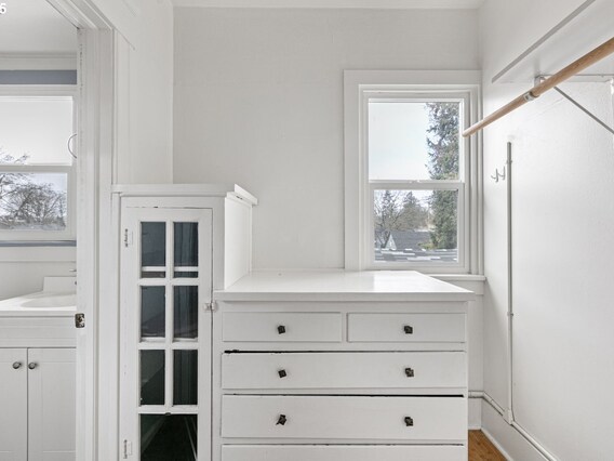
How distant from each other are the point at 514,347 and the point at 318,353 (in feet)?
3.77

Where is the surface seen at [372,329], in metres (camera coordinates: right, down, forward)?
(0.26, 0.40, 1.47)

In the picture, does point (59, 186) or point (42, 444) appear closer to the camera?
point (42, 444)

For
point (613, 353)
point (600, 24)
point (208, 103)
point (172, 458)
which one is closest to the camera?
point (600, 24)

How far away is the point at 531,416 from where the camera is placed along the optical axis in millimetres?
1757

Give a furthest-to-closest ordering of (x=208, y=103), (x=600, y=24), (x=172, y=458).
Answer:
(x=208, y=103) > (x=172, y=458) > (x=600, y=24)

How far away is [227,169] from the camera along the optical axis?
7.45 feet

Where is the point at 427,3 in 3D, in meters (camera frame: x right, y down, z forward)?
(0.74, -1.40, 2.25)

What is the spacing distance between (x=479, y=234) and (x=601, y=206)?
3.12ft

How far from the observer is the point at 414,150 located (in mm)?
2374

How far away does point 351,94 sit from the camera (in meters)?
2.26

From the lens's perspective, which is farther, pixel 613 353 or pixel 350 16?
pixel 350 16

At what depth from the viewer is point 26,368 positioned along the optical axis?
5.62ft

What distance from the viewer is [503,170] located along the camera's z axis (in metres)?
2.01

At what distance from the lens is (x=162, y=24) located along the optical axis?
6.87ft

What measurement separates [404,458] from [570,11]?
1903mm

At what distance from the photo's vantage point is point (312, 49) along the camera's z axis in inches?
89.5

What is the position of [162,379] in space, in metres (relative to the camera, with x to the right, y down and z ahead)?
(-0.60, 0.62, 1.49)

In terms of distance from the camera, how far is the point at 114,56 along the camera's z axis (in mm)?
1544

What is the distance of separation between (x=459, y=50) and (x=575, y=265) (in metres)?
1.53

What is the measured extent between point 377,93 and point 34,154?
2.24 m

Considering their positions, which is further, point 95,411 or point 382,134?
point 382,134

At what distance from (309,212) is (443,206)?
878mm
